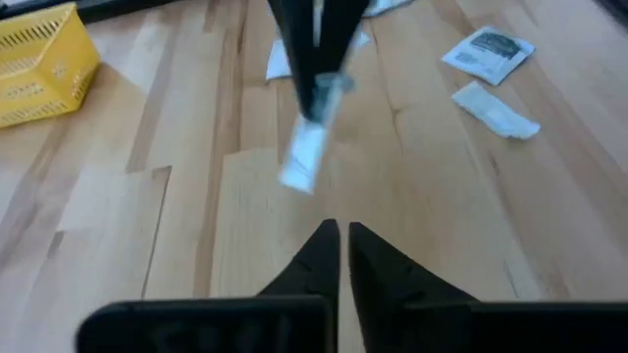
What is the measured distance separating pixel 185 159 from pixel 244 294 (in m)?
0.12

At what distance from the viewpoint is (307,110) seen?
143 millimetres

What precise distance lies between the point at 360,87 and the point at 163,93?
0.627 ft

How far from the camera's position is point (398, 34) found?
0.29 m

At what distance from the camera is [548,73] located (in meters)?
0.23

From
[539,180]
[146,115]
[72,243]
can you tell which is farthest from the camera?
[146,115]

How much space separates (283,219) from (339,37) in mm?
116

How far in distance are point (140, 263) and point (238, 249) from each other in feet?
0.22

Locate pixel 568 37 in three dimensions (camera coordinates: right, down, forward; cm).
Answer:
(19.5, -11.0, 24.4)

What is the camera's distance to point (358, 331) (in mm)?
162

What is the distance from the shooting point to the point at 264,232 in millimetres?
204

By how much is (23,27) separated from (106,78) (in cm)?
10.6

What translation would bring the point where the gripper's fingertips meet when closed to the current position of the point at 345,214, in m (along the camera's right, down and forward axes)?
(0.008, 0.003, 0.090)

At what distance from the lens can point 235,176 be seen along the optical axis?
0.23m

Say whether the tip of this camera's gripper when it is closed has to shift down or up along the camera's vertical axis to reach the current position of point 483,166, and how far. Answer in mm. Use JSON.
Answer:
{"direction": "up", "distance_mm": 27}

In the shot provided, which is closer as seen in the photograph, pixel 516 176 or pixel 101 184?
pixel 516 176

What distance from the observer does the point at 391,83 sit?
254 millimetres

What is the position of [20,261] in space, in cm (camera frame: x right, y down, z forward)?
(-21.5, 6.0, 22.8)

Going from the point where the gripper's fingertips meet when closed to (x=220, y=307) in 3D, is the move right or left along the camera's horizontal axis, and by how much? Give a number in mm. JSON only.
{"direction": "left", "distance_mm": 21}

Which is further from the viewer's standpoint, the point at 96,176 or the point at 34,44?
the point at 34,44

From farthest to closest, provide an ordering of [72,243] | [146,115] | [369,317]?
1. [146,115]
2. [72,243]
3. [369,317]

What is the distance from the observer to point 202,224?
21.6 cm

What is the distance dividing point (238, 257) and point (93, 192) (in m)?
0.15

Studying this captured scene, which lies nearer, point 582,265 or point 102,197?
point 582,265

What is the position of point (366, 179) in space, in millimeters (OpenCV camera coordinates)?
(33, 0, 210)

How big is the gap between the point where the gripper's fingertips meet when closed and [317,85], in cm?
6.8

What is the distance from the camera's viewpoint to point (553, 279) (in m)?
0.16
